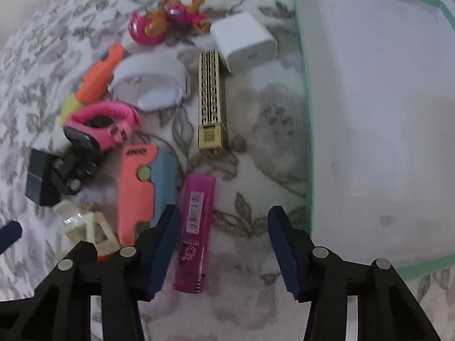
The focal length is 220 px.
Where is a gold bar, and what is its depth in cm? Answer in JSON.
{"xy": [210, 99], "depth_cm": 14.8}
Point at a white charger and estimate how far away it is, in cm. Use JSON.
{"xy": [243, 42], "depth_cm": 14.9}
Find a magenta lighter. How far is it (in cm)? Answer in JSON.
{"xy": [194, 229], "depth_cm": 13.3}
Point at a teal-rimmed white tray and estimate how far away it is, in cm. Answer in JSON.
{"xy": [397, 120], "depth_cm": 13.3}
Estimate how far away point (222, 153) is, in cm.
14.8
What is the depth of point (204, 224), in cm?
13.5
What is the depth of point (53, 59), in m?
0.250
